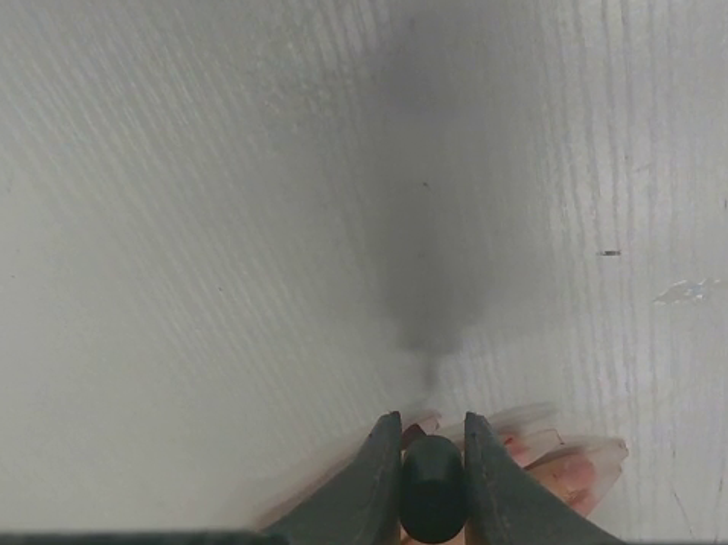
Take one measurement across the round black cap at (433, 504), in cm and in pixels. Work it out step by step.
True span ≈ 2.3 cm
Edge pixels: (433, 436), (433, 544)
Apparent span = 544 - 436 = 108 px
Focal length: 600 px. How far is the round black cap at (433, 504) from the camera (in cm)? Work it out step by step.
Distance from the camera = focal length * true span / apparent span = 600 * 2.3 / 108 = 12.8 cm
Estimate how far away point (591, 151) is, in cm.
12.9
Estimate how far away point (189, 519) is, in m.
0.217
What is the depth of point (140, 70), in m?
0.123
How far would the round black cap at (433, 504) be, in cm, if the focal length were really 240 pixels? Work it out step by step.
Distance from the camera = focal length * true span / apparent span = 240 * 2.3 / 108 = 5.1 cm
